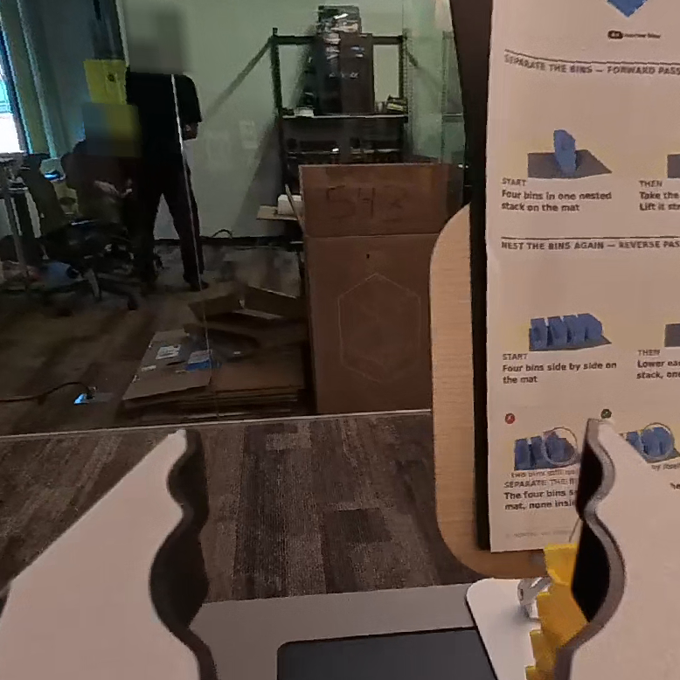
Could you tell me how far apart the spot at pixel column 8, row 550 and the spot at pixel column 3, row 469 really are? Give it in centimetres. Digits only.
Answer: 61.0
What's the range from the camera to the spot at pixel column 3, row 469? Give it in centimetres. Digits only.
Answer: 258.8
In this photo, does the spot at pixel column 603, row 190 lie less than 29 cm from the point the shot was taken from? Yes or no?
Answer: no
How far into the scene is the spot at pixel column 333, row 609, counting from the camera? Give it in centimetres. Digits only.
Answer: 58.0
